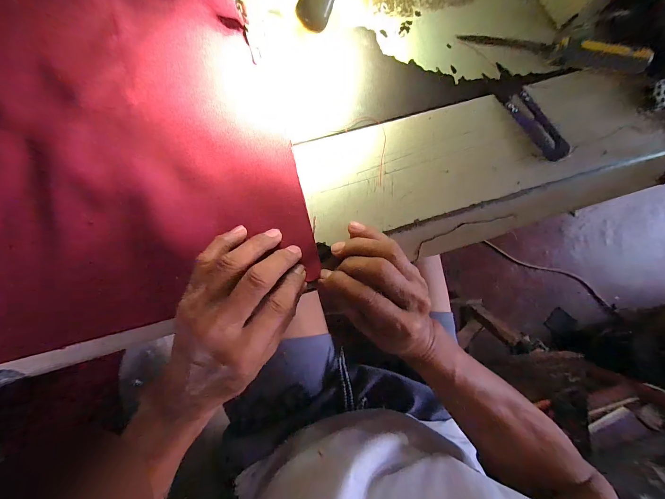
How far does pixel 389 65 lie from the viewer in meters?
0.257

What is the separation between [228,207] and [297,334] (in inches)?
8.28

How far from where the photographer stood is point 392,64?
25.7cm

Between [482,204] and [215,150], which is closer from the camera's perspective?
[215,150]

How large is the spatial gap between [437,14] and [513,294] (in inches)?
43.85

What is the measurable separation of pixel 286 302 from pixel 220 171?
11.9 centimetres

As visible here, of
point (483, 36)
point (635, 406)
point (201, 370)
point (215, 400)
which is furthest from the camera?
point (635, 406)

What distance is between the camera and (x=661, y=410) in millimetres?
665

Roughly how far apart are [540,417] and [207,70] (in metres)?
0.442

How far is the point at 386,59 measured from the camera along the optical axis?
0.256 metres

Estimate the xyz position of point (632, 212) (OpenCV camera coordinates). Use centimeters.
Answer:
(114.6, -14.1, 109.0)

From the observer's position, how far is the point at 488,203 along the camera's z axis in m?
0.264

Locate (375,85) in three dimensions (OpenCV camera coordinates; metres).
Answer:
(0.038, -0.144, 0.256)

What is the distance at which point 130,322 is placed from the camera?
0.787ft

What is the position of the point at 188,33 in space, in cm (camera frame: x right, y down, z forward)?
(-11.7, -17.6, 24.0)

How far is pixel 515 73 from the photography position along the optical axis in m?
0.265

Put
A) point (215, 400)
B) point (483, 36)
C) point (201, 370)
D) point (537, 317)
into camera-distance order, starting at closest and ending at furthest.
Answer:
point (201, 370) → point (215, 400) → point (483, 36) → point (537, 317)

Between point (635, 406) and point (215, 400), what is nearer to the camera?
point (215, 400)

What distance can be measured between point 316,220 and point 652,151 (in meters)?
0.330

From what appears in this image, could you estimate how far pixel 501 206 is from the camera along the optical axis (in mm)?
271

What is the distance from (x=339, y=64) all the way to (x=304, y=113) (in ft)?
0.177

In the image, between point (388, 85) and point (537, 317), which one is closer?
point (388, 85)

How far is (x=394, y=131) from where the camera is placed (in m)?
0.253
